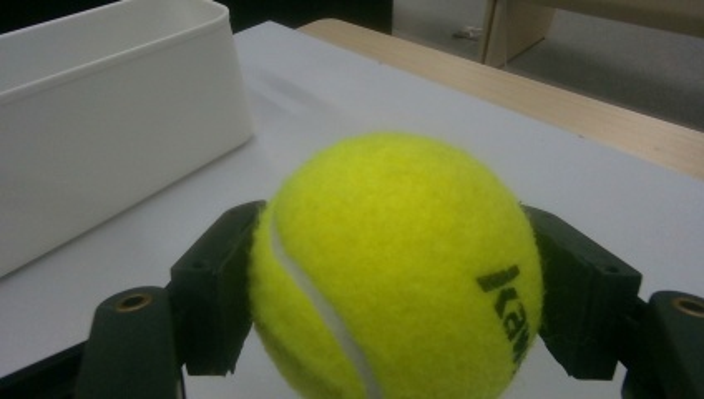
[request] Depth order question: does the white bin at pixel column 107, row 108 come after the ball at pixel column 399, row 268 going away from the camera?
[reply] Yes.
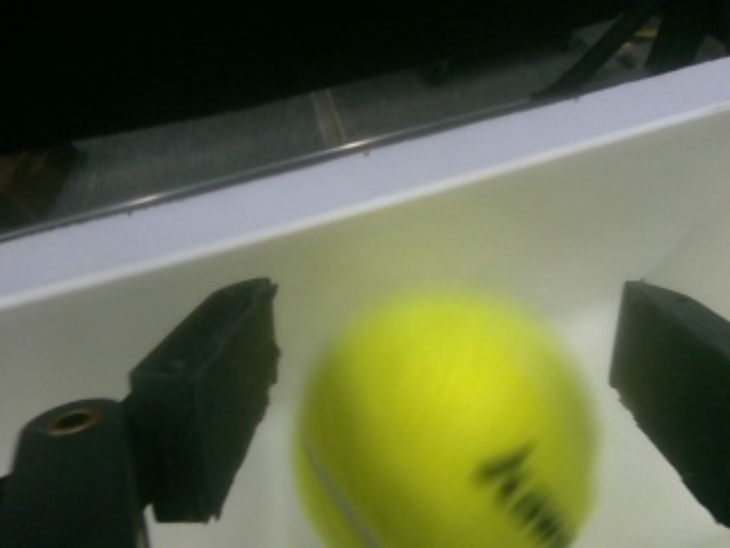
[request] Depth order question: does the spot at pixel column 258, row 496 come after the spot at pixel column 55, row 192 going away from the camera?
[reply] No.
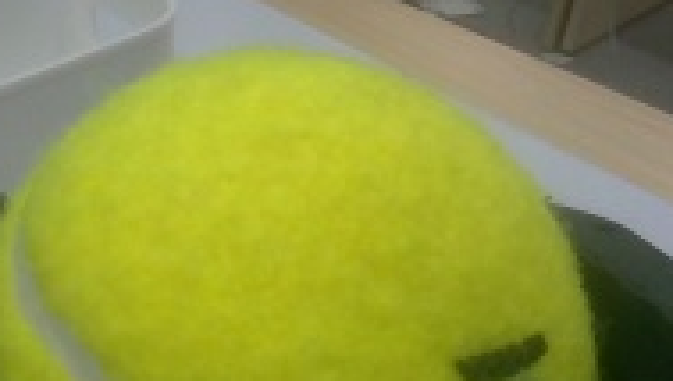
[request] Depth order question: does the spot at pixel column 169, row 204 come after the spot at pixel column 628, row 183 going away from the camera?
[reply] No.
